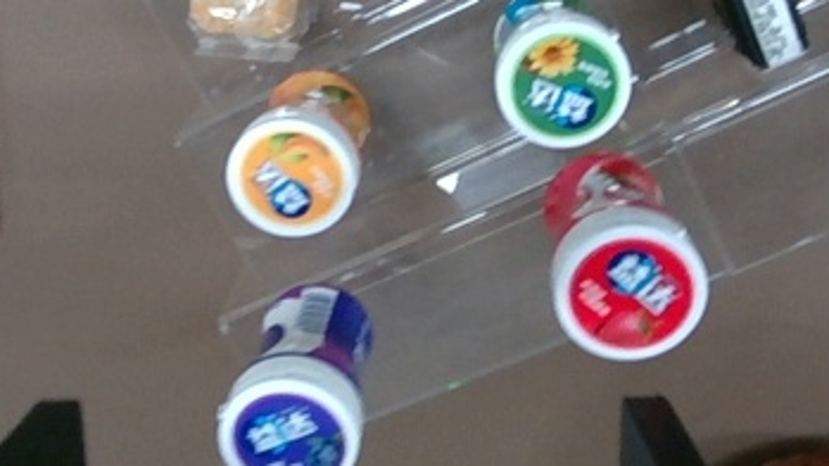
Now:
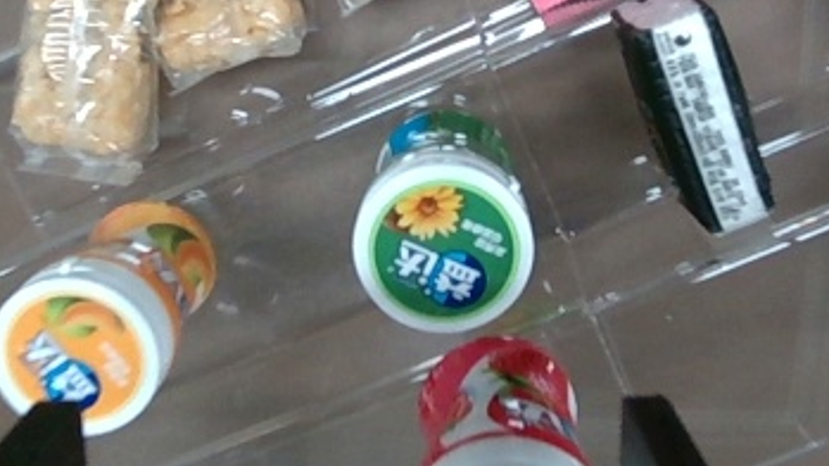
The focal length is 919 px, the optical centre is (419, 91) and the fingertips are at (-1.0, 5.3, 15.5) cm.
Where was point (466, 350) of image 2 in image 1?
[578, 164]
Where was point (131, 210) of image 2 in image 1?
[302, 77]
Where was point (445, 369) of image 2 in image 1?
[563, 179]
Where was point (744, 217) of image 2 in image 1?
[786, 56]
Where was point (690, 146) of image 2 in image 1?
[743, 3]
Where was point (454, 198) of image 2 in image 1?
[572, 46]
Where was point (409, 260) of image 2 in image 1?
[539, 94]
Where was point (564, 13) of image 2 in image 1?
out of view
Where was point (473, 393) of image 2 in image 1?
[591, 186]
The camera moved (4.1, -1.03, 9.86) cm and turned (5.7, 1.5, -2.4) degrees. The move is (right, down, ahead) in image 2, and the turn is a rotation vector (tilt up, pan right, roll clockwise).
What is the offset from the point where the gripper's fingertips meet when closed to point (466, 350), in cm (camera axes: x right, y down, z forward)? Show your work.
Same point in image 1: (578, 164)
Lens distortion: small
Without the rotation = (578, 164) rotated by (-5.7, -1.5, 2.4) degrees = (550, 263)
Parallax in y = 263 − 350 = -87 px
Pixels from centre = 263 − 91 = 172 px
Depth = (focal length × move down − pixels from centre × move ahead) / parallax = (919 × (-1.03) − 172 × 9.86) / (-87) = (-946.57 − 1695.92) / (-87) = -2642.49 / (-87) = 30.4 cm
Right of the camera = (x − centre x) × depth / focal length = (466 − 419) × 30.4 / 919 = 1.6 cm
Down from the camera = (y − centre y) × depth / focal length = (350 − 91) × 30.4 / 919 = 8.6 cm
From the fingertips = (right, down, depth) − fingertips = (1.6, 8.6, 30.4) − (-1.0, 5.3, 15.5) = (2.6, 3.3, 14.9) cm
Between the fingers? no
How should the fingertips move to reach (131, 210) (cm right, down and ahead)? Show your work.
Same point in image 1: (302, 77)
Lens distortion: small
Without the rotation = (302, 77) rotated by (-5.7, -1.5, 2.4) degrees = (276, 163)
Parallax in x = 276 − 131 = 145 px
Pixels from centre = 276 − 419 = -143 px
Depth = (focal length × move right − pixels from centre × move ahead) / parallax = (919 × 4.1 − (-143) × 9.86) / 145 = (3767.9 − (-1409.98)) / 145 = 5177.88 / 145 = 35.7 cm
Right of the camera = (x − centre x) × depth / focal length = (131 − 419) × 35.7 / 919 = -11.2 cm
Down from the camera = (y − centre y) × depth / focal length = (210 − 91) × 35.7 / 919 = 4.6 cm
From the fingertips = (right, down, depth) − fingertips = (-11.2, 4.6, 35.7) − (-1.0, 5.3, 15.5) = (-10.2, -0.7, 20.2) cm
Between the fingers? no
